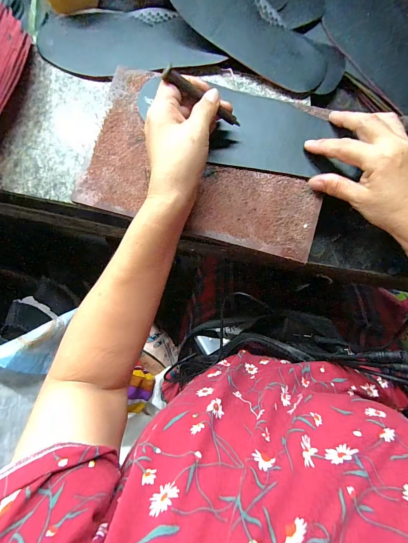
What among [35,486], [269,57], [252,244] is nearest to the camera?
[35,486]

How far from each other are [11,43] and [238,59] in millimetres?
278

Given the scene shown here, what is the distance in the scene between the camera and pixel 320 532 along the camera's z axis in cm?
14.0

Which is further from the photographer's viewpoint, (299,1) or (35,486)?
(299,1)

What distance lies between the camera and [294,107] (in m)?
0.32

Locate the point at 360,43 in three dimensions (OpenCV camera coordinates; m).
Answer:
(0.198, -0.288, 0.347)

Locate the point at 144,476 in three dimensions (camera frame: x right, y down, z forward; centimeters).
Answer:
(-4.0, 13.8, 18.1)

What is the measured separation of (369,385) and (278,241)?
7.88 inches

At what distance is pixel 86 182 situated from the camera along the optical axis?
12.70 inches

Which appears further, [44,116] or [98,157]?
[44,116]

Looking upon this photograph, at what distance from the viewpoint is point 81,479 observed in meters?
0.18

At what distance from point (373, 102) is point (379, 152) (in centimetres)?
14.7

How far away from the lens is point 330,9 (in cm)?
35.1

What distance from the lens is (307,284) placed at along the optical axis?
522mm

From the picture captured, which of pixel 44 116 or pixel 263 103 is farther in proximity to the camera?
pixel 44 116

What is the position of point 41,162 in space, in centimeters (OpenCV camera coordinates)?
(-20.8, -14.0, 35.3)

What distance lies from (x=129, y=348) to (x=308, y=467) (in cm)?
18.7

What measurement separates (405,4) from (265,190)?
0.32 metres

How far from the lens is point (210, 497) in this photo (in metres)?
0.17

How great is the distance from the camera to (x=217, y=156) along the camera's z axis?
1.040 feet

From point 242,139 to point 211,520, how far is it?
342 millimetres

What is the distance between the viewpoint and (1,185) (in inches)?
13.89

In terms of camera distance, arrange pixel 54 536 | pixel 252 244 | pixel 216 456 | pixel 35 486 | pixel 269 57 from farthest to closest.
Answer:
pixel 269 57
pixel 252 244
pixel 216 456
pixel 35 486
pixel 54 536
